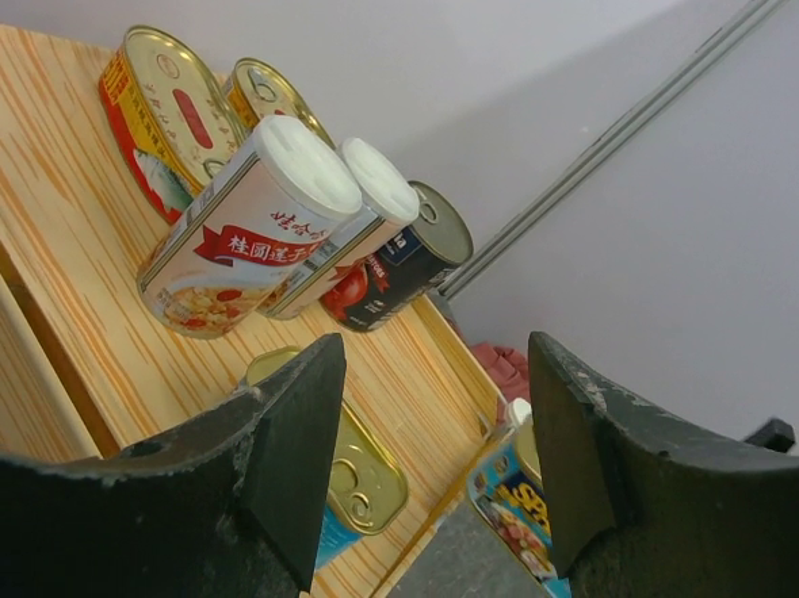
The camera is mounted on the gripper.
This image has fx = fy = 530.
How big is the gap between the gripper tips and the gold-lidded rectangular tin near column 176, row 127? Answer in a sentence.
Measured at the fingertips, my distance to the gold-lidded rectangular tin near column 176, row 127 is 276 millimetres.
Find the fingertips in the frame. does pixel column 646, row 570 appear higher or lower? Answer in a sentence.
In the frame, pixel column 646, row 570 appears lower than the fingertips.
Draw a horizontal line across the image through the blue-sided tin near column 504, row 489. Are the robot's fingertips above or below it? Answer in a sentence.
In the image, the robot's fingertips are above the blue-sided tin near column 504, row 489.
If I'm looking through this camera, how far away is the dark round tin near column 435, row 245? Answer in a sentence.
Along the camera's viewing axis, the dark round tin near column 435, row 245 is 371 millimetres out.
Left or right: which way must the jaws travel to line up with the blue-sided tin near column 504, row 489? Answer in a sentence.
In the photo, the blue-sided tin near column 504, row 489 is found to the right of the gripper.
